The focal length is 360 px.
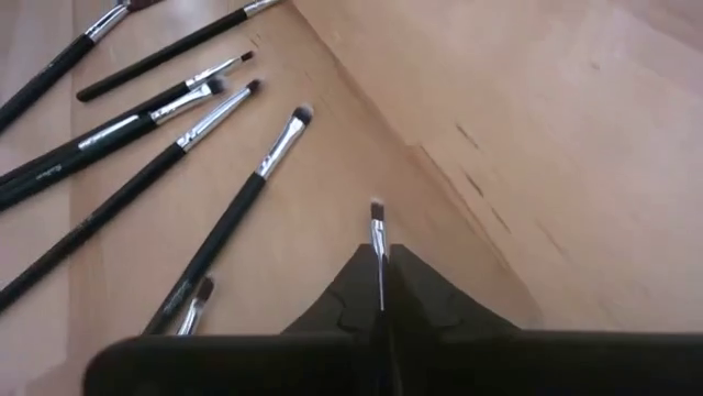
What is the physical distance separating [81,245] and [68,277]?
0.01 meters

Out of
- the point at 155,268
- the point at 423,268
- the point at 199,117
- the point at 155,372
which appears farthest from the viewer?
the point at 199,117

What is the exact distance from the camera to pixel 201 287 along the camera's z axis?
0.10 metres

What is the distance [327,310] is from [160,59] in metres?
0.14

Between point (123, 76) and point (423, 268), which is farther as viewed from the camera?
point (123, 76)

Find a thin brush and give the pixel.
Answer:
[378, 248]

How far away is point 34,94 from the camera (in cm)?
15.3

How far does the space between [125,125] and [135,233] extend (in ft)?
0.15

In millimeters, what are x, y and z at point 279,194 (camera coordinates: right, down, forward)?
(-23, -2, 116)

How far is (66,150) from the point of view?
5.27 inches

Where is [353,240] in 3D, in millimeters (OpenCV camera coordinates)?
(1, 12, 105)

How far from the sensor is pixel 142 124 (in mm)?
136

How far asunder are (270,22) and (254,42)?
0.01 metres

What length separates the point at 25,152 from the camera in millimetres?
140

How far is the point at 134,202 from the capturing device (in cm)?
12.4

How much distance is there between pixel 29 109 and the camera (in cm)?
15.3

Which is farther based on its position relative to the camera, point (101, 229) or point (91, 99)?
point (91, 99)

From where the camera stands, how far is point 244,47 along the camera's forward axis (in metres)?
0.15
